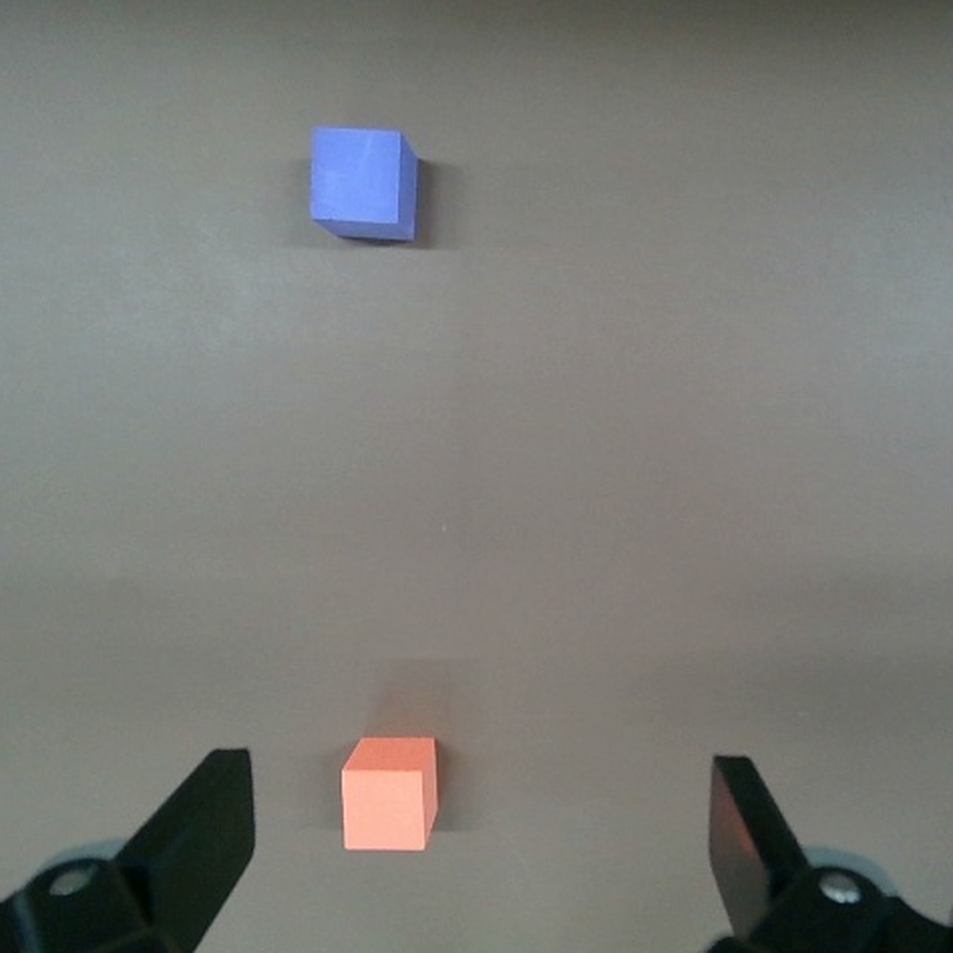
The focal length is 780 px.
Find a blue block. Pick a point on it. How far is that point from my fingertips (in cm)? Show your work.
Where the fingertips would meet: pixel (488, 768), depth ≈ 16.4 cm
Blue block: pixel (362, 169), depth ≈ 51.6 cm
Ahead = object depth - fingertip depth = 51.6 - 16.4 = 35.2 cm
Right of the fingertips ≈ -10.7 cm
Down from the fingertips ≈ -27.0 cm
Distance = sqrt(ahead^2 + right^2 + down^2) = sqrt(35.2^2 + (-10.7)^2 + (-27.0)^2) = 45.6 cm
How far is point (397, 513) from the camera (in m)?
0.607
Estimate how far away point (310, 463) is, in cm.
60.3
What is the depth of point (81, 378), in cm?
59.8
